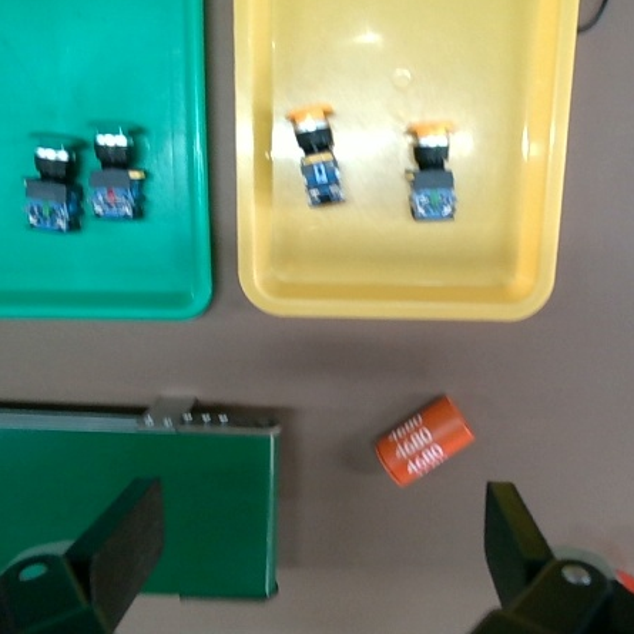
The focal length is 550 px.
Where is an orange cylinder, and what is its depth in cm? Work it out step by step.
Pixel: (436, 430)
Edges: (385, 467), (462, 415)
Size in the image = sqrt((462 - 385)**2 + (467 - 415)**2) = 93 px
True size ~ 8.1 cm
Distance from the camera = focal length * true size / size in the image = 550 * 8.1 / 93 = 47.9 cm
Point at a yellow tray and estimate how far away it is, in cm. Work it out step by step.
Pixel: (395, 36)
Edges: (237, 135), (566, 135)
Size in the image = 566 - 237 = 329 px
True size ~ 26.3 cm
Distance from the camera = focal length * true size / size in the image = 550 * 26.3 / 329 = 44.0 cm
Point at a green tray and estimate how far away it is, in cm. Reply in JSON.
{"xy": [53, 42], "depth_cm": 44.5}
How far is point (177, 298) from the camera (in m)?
0.476
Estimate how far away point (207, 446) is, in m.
0.442
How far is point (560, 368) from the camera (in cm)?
50.4
